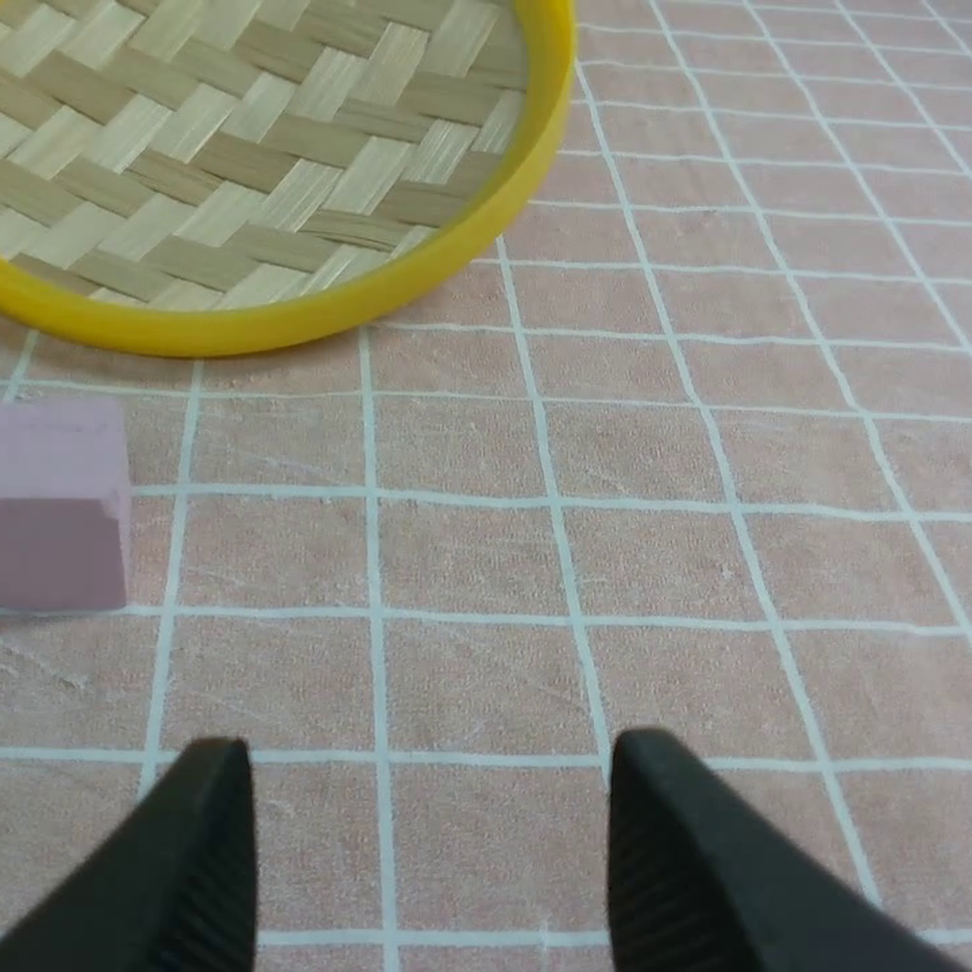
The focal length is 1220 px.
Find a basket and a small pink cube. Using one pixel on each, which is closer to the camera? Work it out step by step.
Basket: pixel (200, 173), depth ~ 40.2 cm
Small pink cube: pixel (45, 474), depth ~ 26.4 cm
Depths: 26.4 < 40.2
Closer to the camera: small pink cube
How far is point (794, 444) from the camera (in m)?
0.344
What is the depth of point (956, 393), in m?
0.366
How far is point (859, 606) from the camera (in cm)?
29.9
